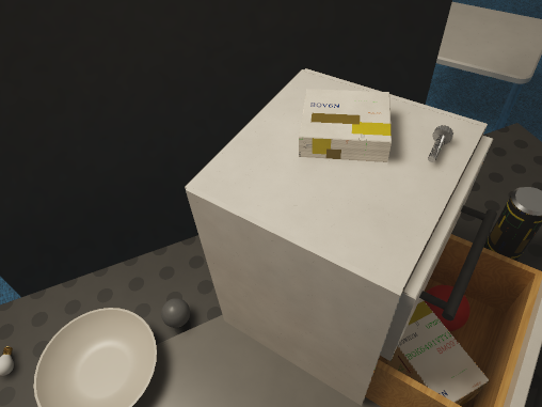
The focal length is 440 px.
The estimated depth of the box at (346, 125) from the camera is 17.7 inches.
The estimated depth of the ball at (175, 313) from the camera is 25.2 inches.
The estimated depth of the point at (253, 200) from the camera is 16.9 inches.
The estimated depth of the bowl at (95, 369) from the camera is 24.8 inches.
